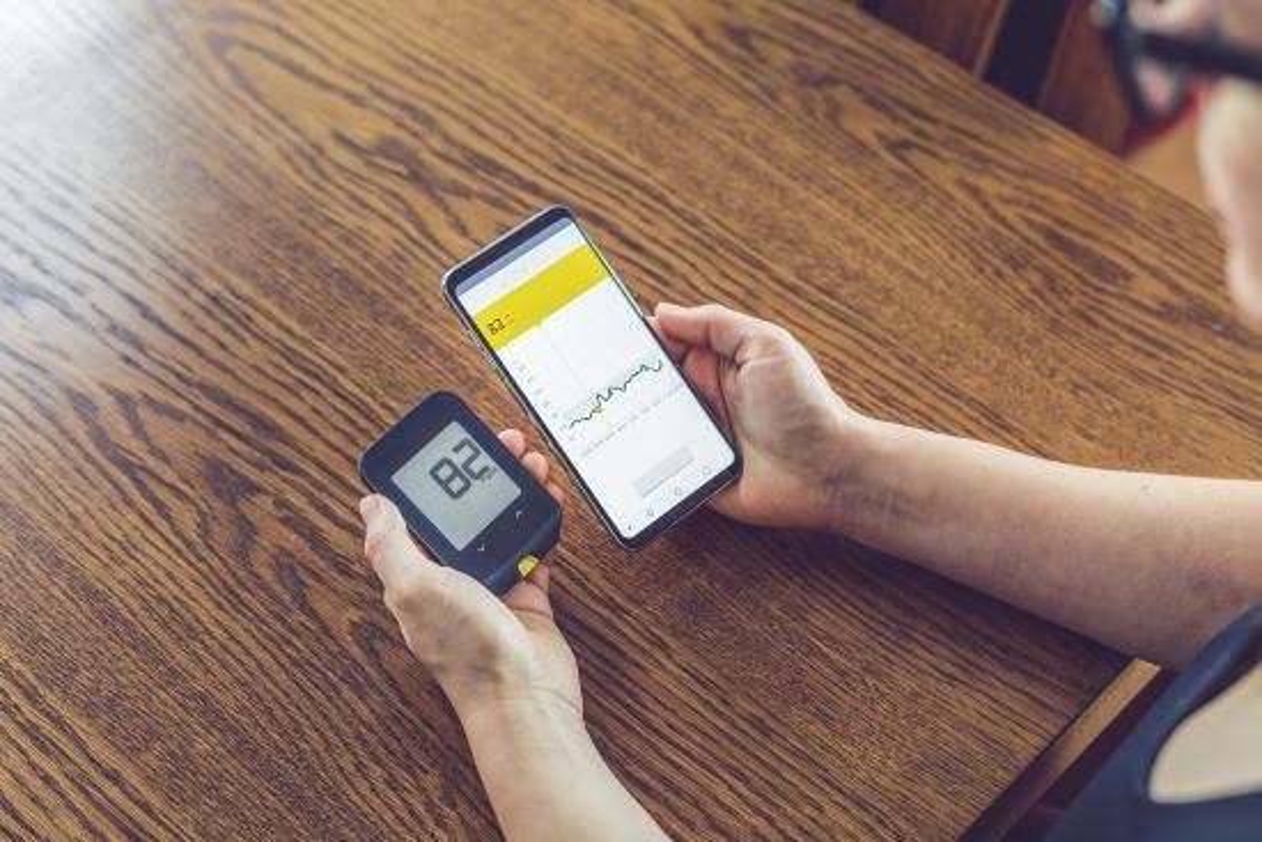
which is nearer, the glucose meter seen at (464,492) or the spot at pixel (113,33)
The glucose meter seen at (464,492)
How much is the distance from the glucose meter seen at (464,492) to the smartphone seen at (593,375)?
7.1 cm
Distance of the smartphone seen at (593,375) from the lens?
74.5 cm
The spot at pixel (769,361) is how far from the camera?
74.3 cm
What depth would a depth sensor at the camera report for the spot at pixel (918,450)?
73.9 cm
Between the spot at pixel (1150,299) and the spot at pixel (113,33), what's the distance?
47.3 cm
